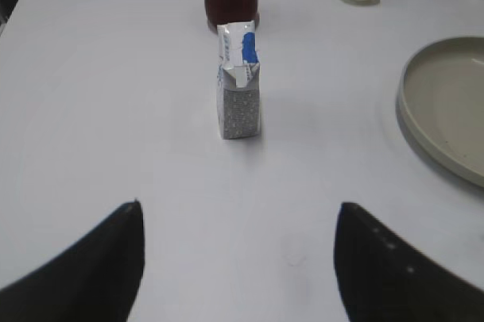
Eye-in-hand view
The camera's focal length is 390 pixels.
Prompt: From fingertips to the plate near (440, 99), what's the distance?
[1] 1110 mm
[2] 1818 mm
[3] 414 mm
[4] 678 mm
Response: 3

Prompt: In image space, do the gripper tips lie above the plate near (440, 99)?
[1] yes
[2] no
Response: 2

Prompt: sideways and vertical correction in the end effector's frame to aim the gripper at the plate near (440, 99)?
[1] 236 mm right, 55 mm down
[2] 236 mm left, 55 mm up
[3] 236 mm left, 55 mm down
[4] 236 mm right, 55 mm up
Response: 1

